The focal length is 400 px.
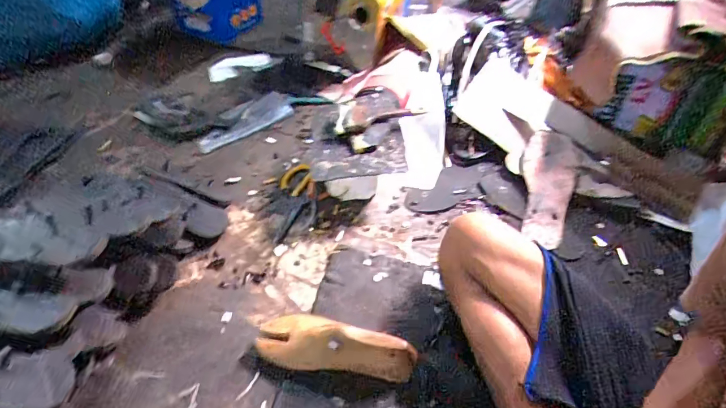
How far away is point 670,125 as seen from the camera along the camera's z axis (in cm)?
78.1

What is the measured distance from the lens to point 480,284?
0.50m

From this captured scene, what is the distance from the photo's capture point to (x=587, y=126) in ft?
2.66

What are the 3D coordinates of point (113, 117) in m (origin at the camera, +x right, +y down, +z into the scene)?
(-0.625, -0.216, 0.993)

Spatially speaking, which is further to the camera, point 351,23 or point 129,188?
point 351,23

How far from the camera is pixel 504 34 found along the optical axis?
96.8 cm

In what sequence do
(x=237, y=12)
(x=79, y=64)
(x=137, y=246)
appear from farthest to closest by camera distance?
1. (x=237, y=12)
2. (x=79, y=64)
3. (x=137, y=246)

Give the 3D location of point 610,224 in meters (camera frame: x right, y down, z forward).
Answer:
(0.444, 0.037, 0.710)

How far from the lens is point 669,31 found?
69.9cm

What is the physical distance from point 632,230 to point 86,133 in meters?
1.16

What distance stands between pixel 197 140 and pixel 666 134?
1036mm

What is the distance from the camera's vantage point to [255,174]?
905mm

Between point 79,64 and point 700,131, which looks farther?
point 79,64

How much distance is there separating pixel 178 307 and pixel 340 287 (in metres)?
0.27

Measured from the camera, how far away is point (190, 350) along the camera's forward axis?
0.60 meters

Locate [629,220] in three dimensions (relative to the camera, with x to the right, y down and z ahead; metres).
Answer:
(0.479, 0.029, 0.712)

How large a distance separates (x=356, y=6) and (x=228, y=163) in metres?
0.56

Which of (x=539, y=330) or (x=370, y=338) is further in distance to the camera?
(x=370, y=338)

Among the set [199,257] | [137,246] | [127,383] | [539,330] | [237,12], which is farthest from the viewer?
[237,12]

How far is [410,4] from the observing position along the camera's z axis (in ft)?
4.32

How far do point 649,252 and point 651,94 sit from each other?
0.33 metres

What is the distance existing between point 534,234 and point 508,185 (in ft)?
0.41

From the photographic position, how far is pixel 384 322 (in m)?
0.61
